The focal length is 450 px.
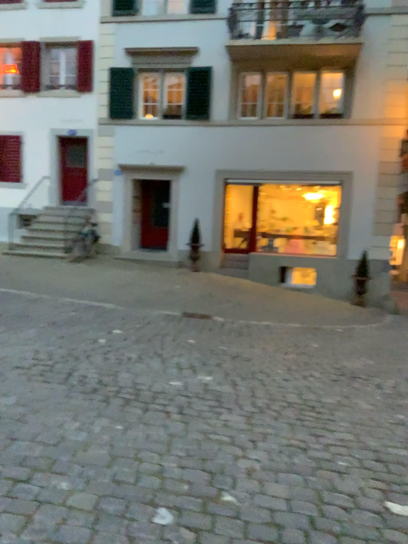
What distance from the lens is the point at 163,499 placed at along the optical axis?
218 centimetres

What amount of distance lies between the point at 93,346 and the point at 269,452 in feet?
8.12

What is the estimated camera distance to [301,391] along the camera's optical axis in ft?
13.3

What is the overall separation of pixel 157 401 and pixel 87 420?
2.07ft

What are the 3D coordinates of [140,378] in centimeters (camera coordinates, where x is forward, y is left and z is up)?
(390, 54, -97)

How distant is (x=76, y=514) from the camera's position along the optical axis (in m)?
1.99

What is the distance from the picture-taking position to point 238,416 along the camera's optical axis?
10.8 feet

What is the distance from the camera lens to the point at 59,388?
341cm

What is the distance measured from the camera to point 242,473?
2.50 m

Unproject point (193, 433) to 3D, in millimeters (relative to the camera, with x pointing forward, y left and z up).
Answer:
(2918, 63, -1078)

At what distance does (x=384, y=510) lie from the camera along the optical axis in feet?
7.64

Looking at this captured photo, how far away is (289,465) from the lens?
2.66 metres

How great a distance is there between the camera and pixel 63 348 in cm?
448

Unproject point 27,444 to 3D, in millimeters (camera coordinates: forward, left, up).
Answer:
(2537, 983, -997)

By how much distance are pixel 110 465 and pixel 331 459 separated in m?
1.35
